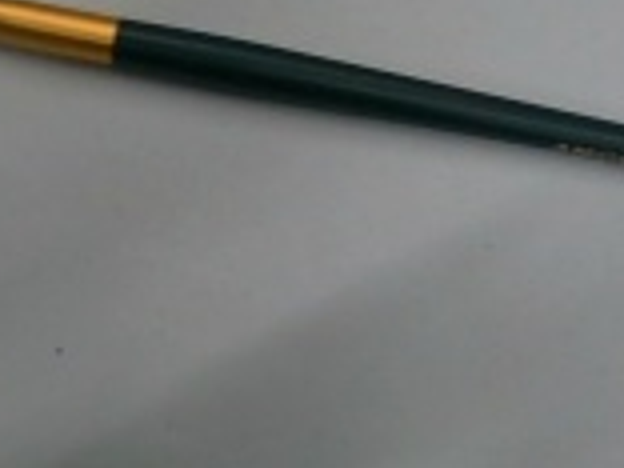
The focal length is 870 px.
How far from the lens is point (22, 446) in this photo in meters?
0.127

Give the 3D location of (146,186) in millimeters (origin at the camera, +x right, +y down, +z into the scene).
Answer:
(-27, -8, 137)

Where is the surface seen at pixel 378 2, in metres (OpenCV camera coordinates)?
(0.010, -0.039, 0.151)

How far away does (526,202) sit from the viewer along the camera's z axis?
0.491ft

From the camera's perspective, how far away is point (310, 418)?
13.6 centimetres

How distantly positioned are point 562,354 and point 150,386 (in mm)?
66

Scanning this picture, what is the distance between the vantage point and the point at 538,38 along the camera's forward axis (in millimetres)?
155

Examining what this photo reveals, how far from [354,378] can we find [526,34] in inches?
2.56

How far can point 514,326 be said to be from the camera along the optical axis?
146 millimetres

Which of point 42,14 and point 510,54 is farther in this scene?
point 510,54

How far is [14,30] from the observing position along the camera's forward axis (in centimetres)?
13.3

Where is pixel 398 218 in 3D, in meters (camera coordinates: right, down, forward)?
(0.013, -0.003, 0.145)

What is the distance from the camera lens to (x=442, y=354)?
14.2cm

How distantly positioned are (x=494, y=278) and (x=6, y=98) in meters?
0.084

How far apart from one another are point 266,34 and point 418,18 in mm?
26

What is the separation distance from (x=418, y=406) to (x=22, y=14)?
8.8 centimetres

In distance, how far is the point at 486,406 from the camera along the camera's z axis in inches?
5.60

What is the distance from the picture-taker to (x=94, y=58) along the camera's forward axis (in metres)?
0.136

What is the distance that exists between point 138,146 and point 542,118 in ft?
0.212

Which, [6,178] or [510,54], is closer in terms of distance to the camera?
[6,178]
